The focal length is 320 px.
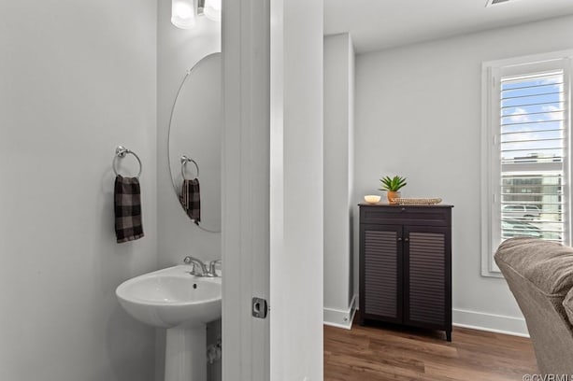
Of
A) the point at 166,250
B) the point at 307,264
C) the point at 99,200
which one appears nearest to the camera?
the point at 307,264

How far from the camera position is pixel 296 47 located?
1066 mm

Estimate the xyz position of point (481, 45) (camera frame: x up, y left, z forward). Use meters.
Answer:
(1.27, -1.70, 2.80)

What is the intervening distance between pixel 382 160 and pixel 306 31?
2.16 metres

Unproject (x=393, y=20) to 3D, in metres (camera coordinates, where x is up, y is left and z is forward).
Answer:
(1.38, -0.86, 2.59)

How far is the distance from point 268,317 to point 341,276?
7.32ft

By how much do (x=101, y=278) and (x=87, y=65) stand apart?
3.14 feet

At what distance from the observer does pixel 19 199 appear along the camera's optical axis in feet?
3.77

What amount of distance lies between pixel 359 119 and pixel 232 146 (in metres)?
2.68

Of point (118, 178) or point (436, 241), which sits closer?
point (118, 178)

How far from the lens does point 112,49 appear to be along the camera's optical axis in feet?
4.87

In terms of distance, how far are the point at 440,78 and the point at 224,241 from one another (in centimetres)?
291

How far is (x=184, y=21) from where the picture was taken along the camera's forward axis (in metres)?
1.56

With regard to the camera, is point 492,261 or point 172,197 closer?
point 172,197

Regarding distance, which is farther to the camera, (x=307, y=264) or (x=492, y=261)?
(x=492, y=261)

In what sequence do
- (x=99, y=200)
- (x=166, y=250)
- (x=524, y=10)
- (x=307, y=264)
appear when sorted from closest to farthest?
1. (x=307, y=264)
2. (x=99, y=200)
3. (x=166, y=250)
4. (x=524, y=10)

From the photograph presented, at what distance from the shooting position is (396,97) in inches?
122

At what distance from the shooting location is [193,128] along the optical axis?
1642 millimetres

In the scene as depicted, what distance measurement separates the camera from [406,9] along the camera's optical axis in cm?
243

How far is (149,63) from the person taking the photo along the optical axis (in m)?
1.69

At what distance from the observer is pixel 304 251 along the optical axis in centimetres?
115

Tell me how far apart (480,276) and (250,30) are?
294 cm

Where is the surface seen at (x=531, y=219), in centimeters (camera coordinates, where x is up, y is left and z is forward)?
(-24, -198, 260)
